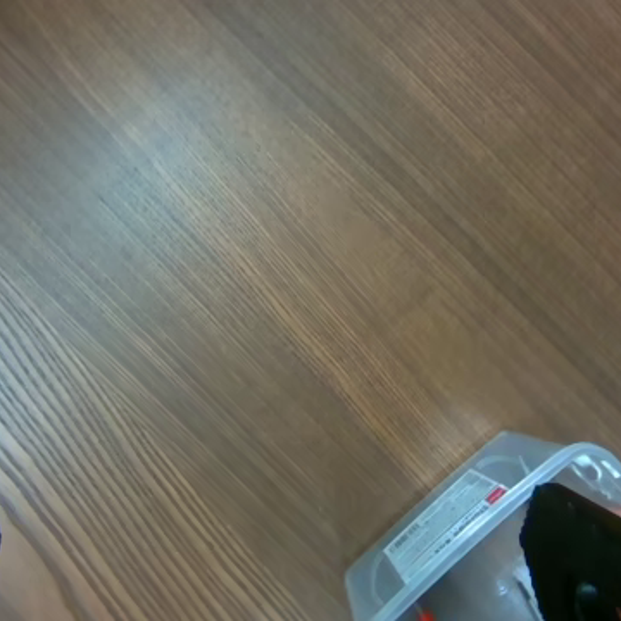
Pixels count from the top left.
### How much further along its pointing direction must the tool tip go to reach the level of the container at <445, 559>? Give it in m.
0.14 m

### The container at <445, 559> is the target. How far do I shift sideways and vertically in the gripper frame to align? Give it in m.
Right by 0.10 m, down by 0.18 m

